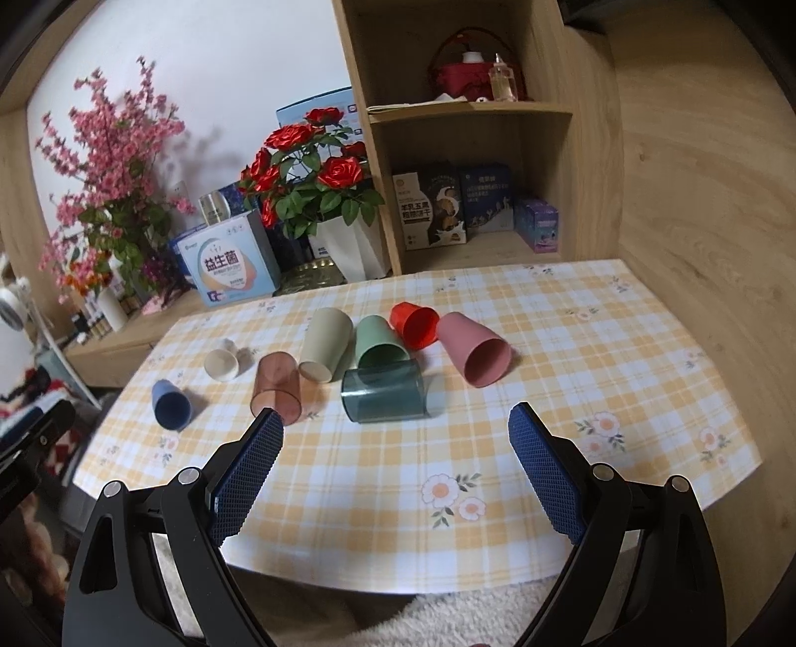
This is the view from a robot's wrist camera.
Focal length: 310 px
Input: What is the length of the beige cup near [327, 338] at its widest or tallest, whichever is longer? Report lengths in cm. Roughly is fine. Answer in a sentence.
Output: It's about 12 cm long.
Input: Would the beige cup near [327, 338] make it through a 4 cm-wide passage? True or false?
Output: False.
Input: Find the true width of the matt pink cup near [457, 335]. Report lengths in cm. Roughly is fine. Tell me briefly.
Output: Around 6 cm across.
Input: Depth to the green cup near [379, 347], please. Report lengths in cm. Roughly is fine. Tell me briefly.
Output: 42 cm, roughly.
